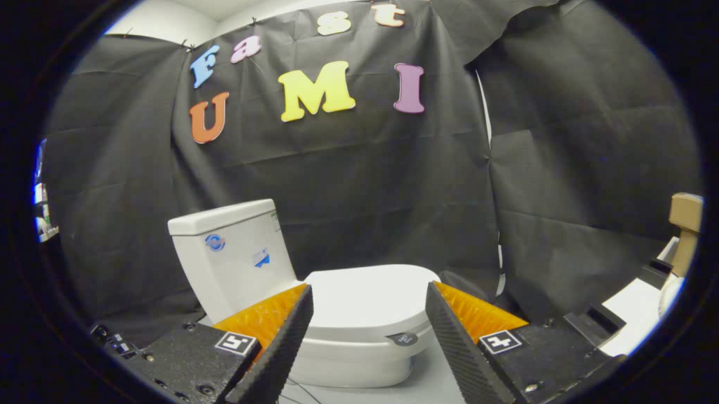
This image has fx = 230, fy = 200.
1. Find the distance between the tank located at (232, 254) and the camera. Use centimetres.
~48.0 centimeters
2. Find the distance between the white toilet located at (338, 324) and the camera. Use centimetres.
~37.5 centimeters
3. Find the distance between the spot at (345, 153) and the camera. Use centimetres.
~109.4 centimeters
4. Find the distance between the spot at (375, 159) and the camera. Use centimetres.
~109.5 centimeters
